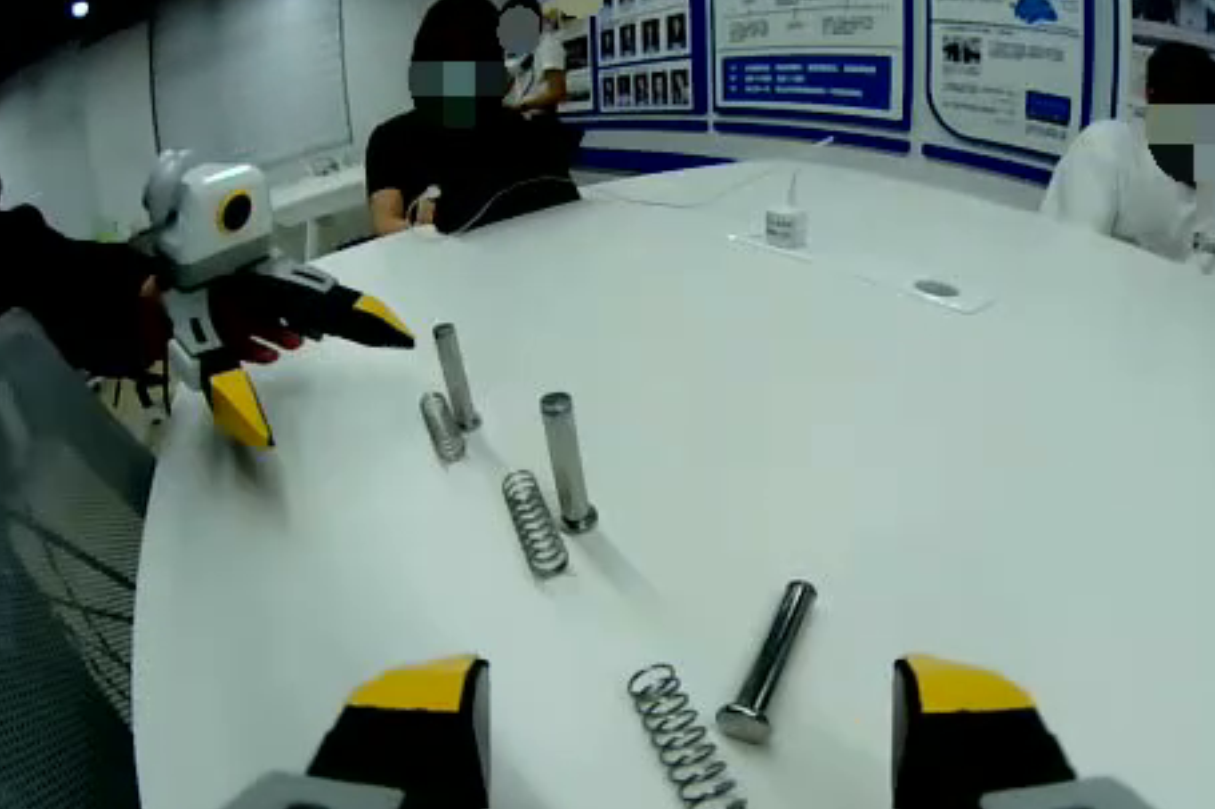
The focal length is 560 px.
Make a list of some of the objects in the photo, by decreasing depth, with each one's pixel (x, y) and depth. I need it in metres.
white bottle: [786, 225], 0.527 m
metal spring: [441, 425], 0.270 m
metal pin: [444, 335], 0.255 m
metal spring: [540, 540], 0.204 m
metal pin: [556, 409], 0.190 m
metal pin: [743, 719], 0.134 m

